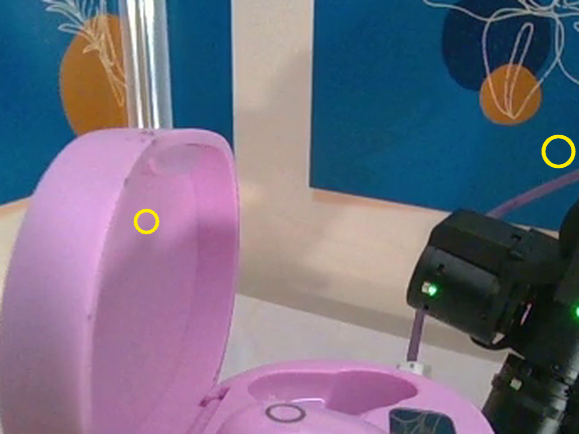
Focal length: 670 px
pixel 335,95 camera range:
77.3 centimetres
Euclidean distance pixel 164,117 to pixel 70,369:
87.0 centimetres
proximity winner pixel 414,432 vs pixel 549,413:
pixel 414,432
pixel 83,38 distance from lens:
81.0 centimetres
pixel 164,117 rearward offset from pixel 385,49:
17.2 centimetres
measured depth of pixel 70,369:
5.3 centimetres
